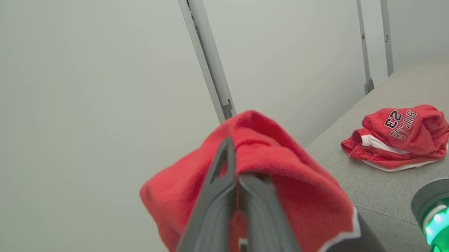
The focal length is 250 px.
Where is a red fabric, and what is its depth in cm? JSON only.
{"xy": [410, 129], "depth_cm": 44.0}
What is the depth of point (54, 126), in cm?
48.7
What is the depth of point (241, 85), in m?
0.824
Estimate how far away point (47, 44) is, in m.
0.469
